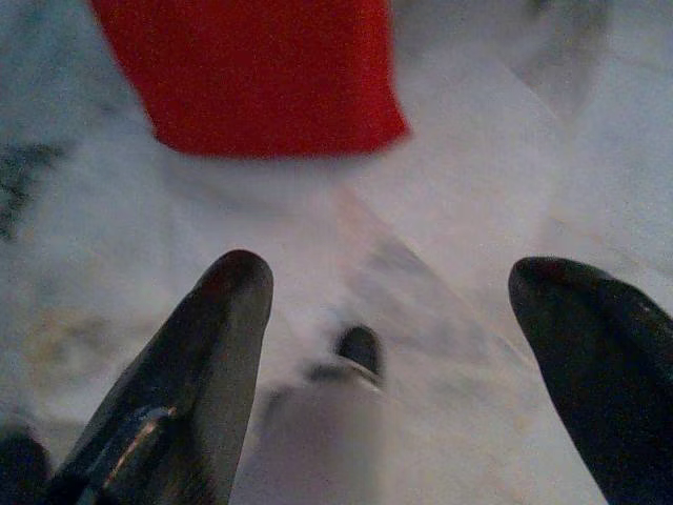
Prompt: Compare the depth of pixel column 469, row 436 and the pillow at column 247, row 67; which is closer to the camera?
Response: the pillow at column 247, row 67

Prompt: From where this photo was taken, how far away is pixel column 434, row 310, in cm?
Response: 62.8 cm

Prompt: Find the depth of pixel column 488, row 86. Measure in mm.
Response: 659 mm

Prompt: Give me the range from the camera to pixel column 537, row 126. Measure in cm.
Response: 64.6 cm

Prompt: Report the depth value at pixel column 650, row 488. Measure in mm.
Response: 61 mm

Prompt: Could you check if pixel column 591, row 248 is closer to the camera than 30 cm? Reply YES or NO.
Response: NO

